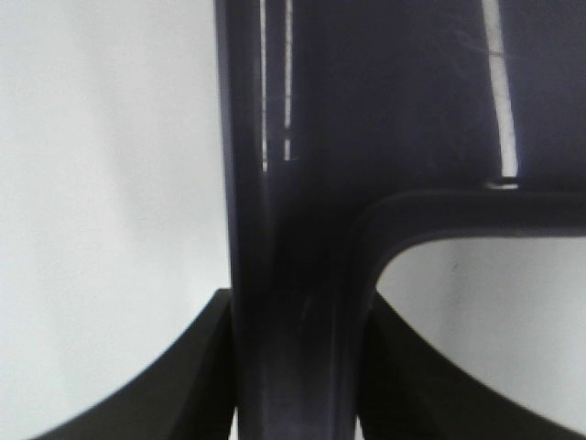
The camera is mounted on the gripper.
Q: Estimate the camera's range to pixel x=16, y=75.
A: 0.153 meters
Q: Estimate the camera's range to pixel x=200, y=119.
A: 0.153 meters
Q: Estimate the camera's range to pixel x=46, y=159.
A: 0.162 meters
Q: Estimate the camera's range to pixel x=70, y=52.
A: 0.149 meters
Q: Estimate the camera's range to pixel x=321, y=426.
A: 0.127 meters
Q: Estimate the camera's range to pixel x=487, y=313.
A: 0.166 meters
